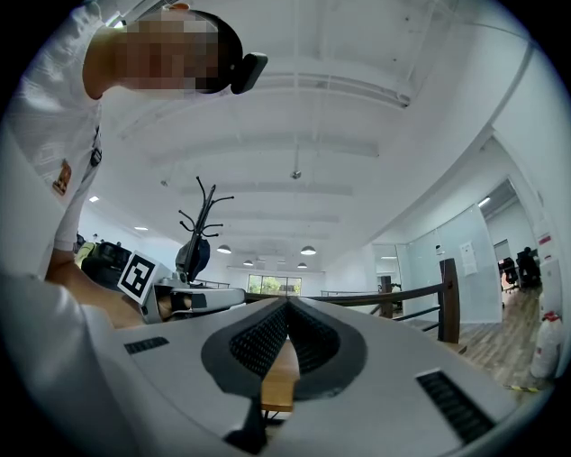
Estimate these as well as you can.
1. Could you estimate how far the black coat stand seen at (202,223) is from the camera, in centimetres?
94.9 centimetres
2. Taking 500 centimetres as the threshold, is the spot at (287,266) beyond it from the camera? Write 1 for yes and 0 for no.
1
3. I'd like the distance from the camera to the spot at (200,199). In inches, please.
197.4 inches
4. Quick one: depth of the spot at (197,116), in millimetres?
2152 millimetres
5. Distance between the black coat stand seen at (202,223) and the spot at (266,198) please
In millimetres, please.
3994 millimetres
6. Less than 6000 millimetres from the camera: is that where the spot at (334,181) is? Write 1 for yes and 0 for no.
1
